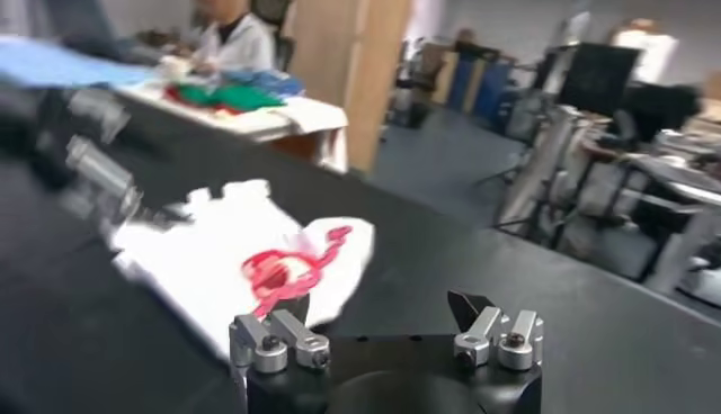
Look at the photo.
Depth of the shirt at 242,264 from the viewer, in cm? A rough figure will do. About 43 cm from the camera.
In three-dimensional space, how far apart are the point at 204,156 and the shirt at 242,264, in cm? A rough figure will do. 42 cm
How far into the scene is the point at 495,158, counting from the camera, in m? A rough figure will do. The point at 495,158 sits about 4.99 m away.
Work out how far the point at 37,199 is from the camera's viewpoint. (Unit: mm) The depth is 515 mm.
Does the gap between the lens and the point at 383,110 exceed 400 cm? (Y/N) N
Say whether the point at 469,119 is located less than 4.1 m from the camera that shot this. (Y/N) N
